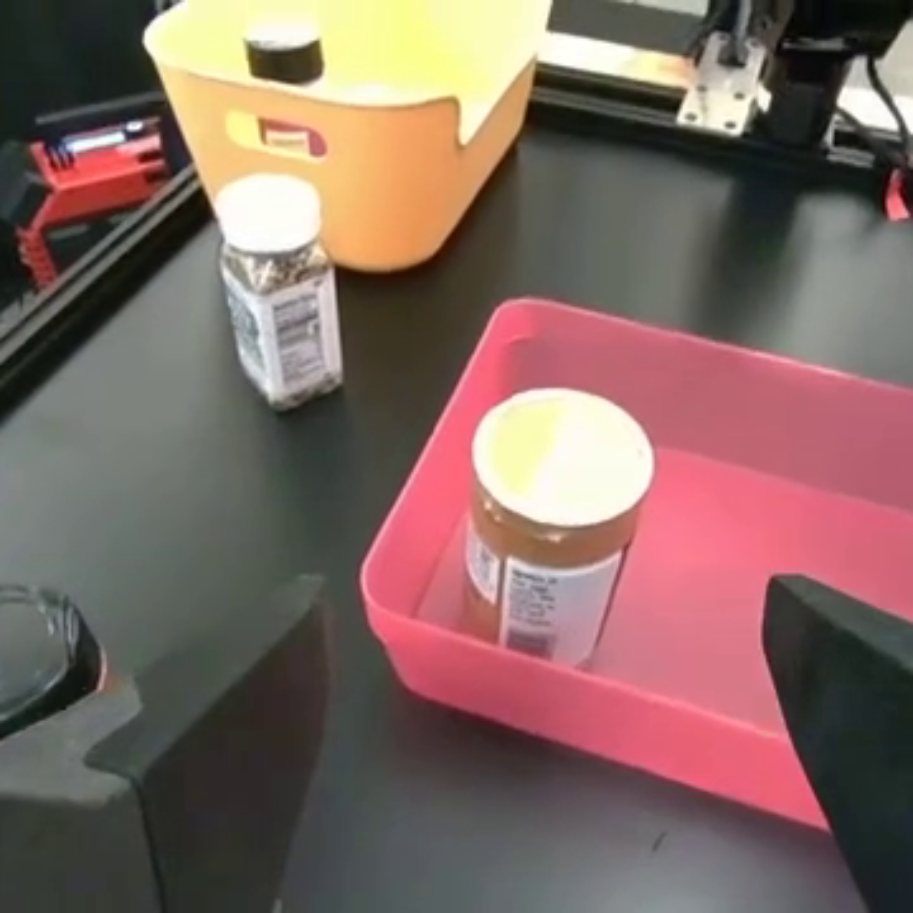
Compute the depth of the like jar at pixel column 554, row 518 in camera coordinates. Use inches.
=> 9.8
Are the gripper and the like jar at pixel column 554, row 518 aligned to within 1 in? Answer yes or no.
=> No.
